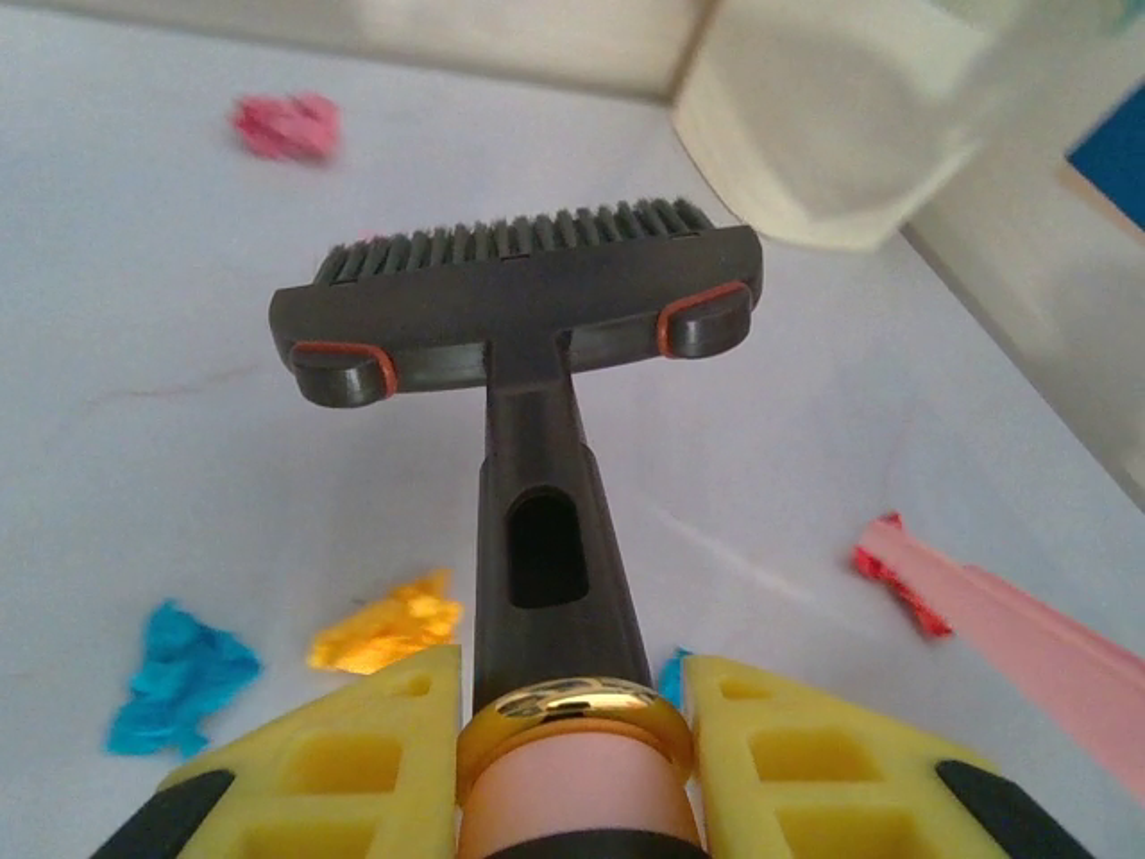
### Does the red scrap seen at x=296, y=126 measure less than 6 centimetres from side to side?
Yes.

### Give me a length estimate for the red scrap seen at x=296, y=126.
5.9 centimetres.

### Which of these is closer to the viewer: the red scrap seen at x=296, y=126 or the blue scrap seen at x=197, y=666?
The blue scrap.

